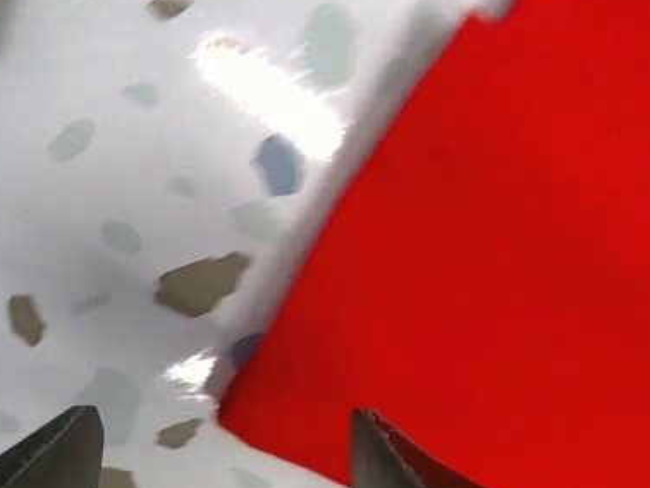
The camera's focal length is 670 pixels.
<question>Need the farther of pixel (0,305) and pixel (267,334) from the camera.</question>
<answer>Pixel (267,334).</answer>
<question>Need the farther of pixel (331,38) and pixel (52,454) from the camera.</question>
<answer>Pixel (331,38).</answer>
